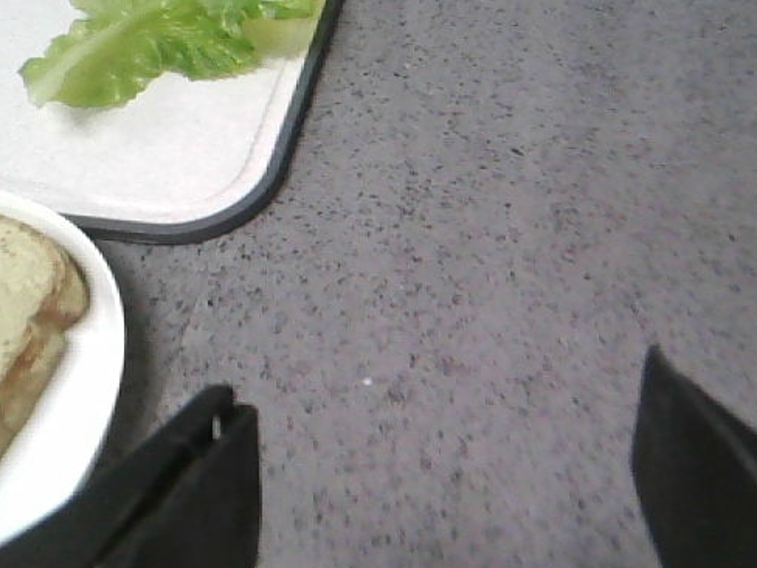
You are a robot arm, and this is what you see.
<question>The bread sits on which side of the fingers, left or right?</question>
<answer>left</answer>
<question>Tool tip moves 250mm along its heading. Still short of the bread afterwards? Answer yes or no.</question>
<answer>No.</answer>
